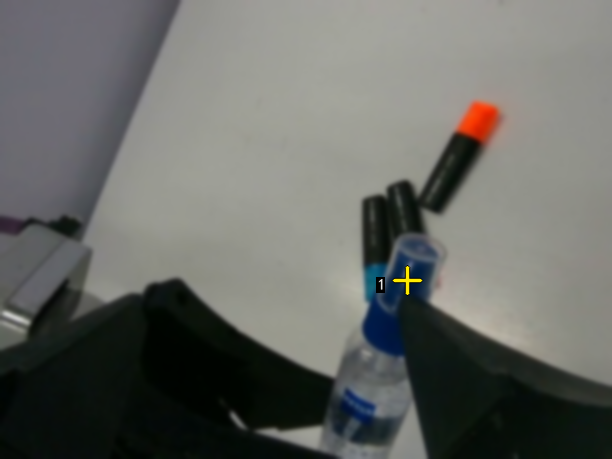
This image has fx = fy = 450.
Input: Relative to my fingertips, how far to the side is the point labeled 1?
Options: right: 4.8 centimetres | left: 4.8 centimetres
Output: right: 4.8 centimetres
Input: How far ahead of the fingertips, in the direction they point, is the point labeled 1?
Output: 1.0 centimetres
